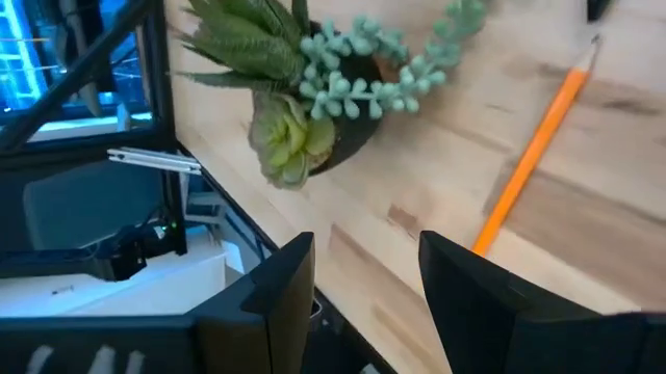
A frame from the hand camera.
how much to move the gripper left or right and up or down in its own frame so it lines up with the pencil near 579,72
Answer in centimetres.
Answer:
Right by 9.7 centimetres and up by 5.1 centimetres
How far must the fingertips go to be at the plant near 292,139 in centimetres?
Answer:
Around 10.6 centimetres
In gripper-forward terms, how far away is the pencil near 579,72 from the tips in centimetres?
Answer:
Around 6.3 centimetres
